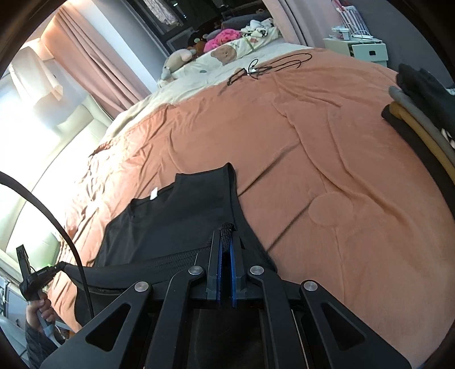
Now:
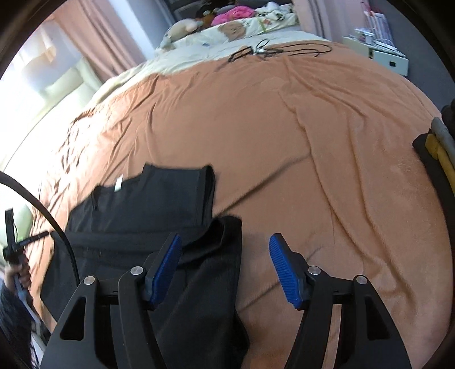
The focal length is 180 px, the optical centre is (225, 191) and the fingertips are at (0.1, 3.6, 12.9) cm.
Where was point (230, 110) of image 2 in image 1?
[236, 124]
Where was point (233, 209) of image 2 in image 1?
[250, 188]
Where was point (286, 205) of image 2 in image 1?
[287, 177]
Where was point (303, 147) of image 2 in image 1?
[294, 138]
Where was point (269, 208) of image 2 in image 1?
[276, 182]
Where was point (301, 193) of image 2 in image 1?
[297, 167]
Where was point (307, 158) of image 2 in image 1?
[298, 145]
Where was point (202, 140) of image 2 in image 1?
[220, 149]
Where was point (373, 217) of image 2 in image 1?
[351, 170]
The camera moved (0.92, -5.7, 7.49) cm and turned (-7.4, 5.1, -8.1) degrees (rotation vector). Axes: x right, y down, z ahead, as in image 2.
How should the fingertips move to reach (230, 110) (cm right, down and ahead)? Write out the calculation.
Same point in image 1: (236, 124)
Lens distortion: too large to triangulate
Depth by eye ~ 30.8 cm
Right of the camera ~ 0.9 cm
Down from the camera ~ -14.9 cm
From the fingertips = (right, down, depth) - fingertips = (0.9, -14.9, 30.8) - (0.1, 3.6, 12.9) = (0.8, -18.5, 17.9) cm
Between the fingers? no
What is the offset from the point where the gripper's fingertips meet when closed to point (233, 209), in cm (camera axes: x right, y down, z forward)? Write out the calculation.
Same point in image 1: (250, 188)
Lens distortion: small
Corrected for the turn = (250, 188) rotated by (7.4, -5.1, 8.1) degrees = (236, 167)
Disparity in y = 167 - 209 = -42 px
Pixels from centre = 167 - 191 = -24 px
Depth = (focal length * move down - pixels from centre * move ahead) / disparity = (180 * (-5.7) - (-24) * 7.49) / (-42) = (-1026 - (-179.76)) / (-42) = -846.24 / (-42) = 20.1 cm
Right of the camera = (x - centre x) * depth / focal length = (233 - 225) * 20.1 / 180 = 0.9 cm
Down from the camera = (y - centre y) * depth / focal length = (209 - 191) * 20.1 / 180 = 2.0 cm
From the fingertips = (right, down, depth) - fingertips = (0.9, 2.0, 20.1) - (0.1, 3.6, 12.9) = (0.8, -1.6, 7.2) cm
Between the fingers? no
